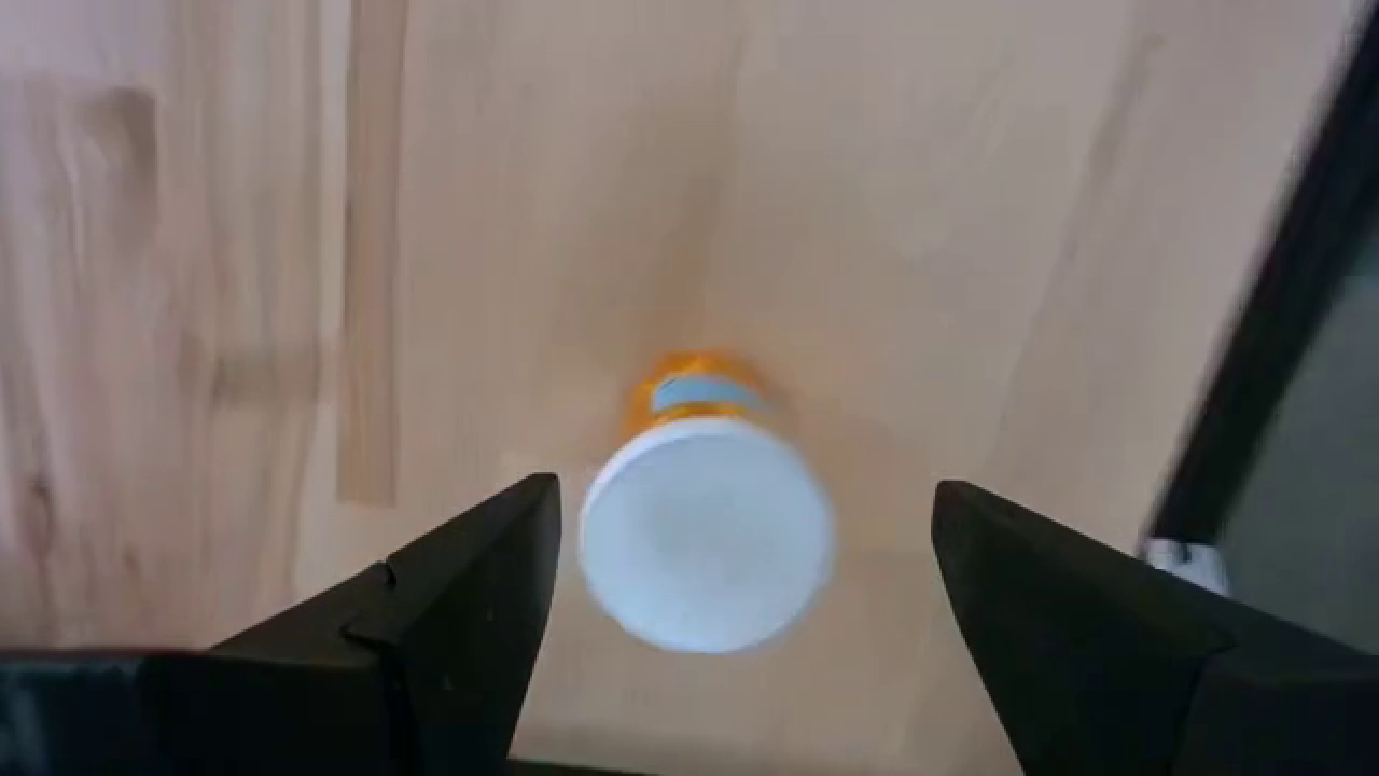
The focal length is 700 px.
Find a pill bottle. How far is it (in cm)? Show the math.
Position in the image: (705, 524)
Edge pixels: (584, 502), (830, 502)
Size in pixels = 830 − 584 = 246 px
True size ≈ 4.4 cm
Distance = focal length × true size / size in pixels = 700 × 4.4 / 246 = 12.5 cm
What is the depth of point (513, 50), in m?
0.16
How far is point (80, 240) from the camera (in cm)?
16.9
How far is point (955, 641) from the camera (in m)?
0.22
